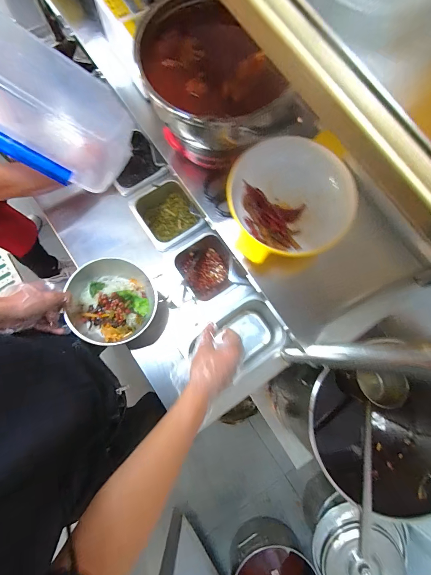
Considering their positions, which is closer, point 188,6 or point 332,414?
point 188,6

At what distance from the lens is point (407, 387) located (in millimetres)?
656

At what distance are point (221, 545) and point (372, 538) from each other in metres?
0.593

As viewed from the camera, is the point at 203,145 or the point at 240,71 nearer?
the point at 240,71

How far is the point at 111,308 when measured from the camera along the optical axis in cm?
61.3

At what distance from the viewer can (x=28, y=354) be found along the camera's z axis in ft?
1.236

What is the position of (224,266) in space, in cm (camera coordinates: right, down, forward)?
(2.7, -6.1, 83.0)

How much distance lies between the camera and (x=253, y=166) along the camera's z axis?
19.69 inches

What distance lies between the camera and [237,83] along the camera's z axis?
1.454ft

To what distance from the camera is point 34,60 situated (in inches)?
23.45

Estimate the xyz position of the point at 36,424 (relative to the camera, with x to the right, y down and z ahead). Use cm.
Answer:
(-20.5, 15.6, 31.6)

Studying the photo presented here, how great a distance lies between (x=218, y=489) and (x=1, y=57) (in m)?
1.661

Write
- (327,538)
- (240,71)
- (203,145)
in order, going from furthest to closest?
(327,538), (203,145), (240,71)

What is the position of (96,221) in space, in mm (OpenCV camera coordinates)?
(-368, -203, 879)

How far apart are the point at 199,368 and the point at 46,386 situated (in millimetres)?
220

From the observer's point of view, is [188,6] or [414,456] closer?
[188,6]

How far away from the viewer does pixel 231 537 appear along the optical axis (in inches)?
47.99

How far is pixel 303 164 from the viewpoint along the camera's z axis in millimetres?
498

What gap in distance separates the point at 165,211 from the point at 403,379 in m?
0.764

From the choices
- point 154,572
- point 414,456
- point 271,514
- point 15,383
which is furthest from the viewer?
point 271,514

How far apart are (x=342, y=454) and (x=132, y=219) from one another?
963 millimetres

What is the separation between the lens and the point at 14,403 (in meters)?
0.310

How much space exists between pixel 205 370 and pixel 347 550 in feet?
3.910
